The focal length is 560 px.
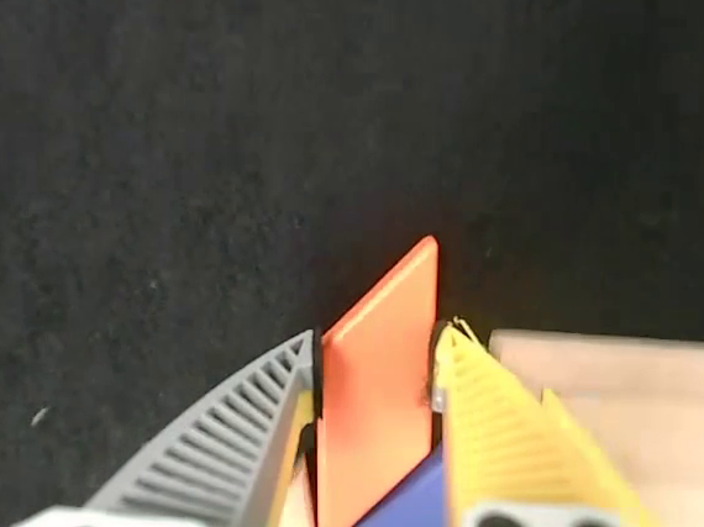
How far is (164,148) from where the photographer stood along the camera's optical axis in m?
0.115

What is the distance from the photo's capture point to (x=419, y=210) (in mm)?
119

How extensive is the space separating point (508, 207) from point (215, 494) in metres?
0.079

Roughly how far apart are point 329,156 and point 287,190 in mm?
11

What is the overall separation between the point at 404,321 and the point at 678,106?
72 millimetres

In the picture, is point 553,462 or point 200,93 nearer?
point 553,462

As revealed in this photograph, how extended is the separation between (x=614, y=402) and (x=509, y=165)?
5.8cm

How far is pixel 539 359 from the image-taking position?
4.83 inches

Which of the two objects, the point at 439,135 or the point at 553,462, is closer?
the point at 553,462

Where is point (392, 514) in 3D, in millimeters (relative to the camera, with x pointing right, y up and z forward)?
(9, -57, 127)

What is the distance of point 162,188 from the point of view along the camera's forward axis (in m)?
0.116

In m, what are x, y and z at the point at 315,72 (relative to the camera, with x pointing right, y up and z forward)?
(-0.007, 0.038, 0.113)

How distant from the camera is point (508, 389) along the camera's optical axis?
0.105 m

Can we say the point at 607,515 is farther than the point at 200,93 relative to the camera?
No

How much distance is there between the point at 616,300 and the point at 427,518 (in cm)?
6.4

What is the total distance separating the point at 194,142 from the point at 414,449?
82mm

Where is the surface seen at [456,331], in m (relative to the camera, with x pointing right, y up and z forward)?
(0.022, -0.014, 0.119)

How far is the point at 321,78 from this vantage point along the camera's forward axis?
0.372ft

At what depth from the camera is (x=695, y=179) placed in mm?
119

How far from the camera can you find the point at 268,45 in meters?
0.112

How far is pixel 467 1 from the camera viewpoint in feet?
0.367
